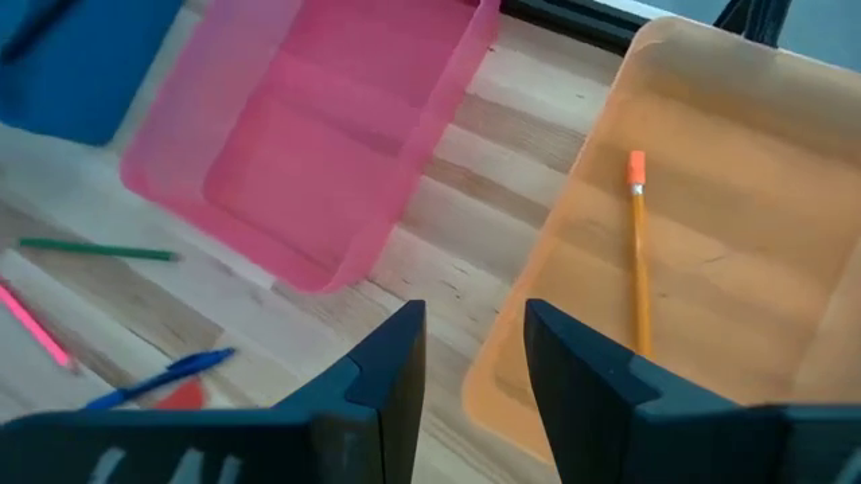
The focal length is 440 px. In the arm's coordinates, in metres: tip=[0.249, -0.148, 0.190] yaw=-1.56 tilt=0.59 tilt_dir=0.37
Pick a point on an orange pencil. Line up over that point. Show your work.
Orange pencil: pixel (639, 256)
Where the gripper would land: (521, 323)
Gap right in the image ~ 0.078 m
Gap up in the image ~ 0.044 m
Image right, in the arm's axes = (cos(yaw), sin(yaw)) = (cos(-1.56), sin(-1.56)) = (0.011, -1.000)
Image up, in the arm's axes = (-sin(yaw), cos(yaw)) = (1.000, 0.011)
Move = gap right * image right + gap up * image up = 0.078 * (0.011, -1.000) + 0.044 * (1.000, 0.011) = (0.045, -0.078) m
Goal = tip + move = (0.249, -0.148) + (0.045, -0.078) = (0.294, -0.226) m
Length of the move = sqrt(0.045**2 + (-0.078)**2) = 0.090 m
Lined up before the move (within 0.02 m)? 0.090 >= 0.02, so no
